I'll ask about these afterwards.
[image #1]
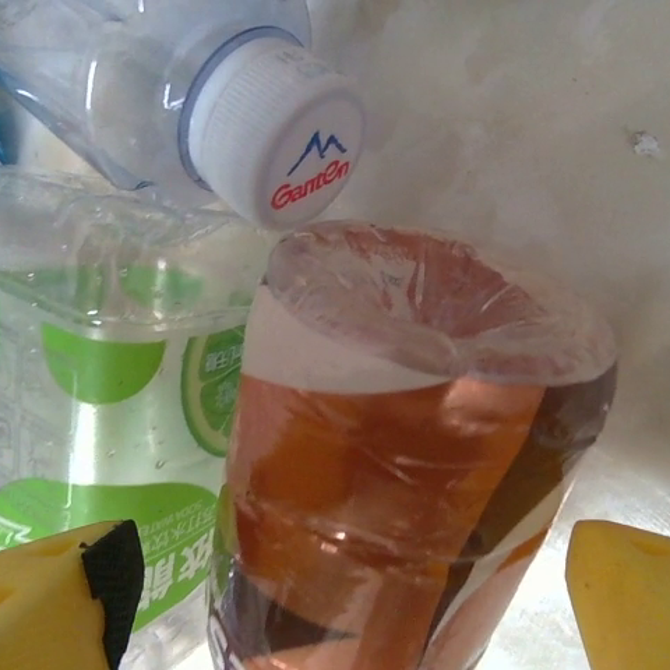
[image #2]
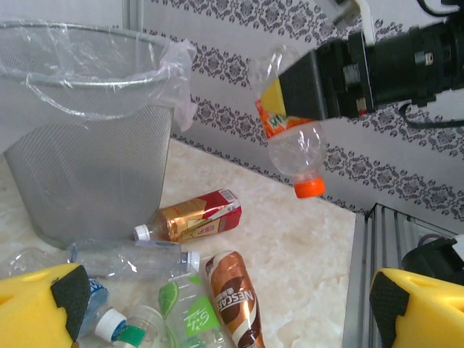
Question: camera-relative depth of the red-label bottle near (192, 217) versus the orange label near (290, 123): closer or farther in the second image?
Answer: farther

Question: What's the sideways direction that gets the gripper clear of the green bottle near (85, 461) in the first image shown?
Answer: right

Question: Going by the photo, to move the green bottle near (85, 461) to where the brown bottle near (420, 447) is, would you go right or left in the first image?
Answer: right

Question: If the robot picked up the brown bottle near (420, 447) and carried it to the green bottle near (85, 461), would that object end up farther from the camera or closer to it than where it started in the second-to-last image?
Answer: farther

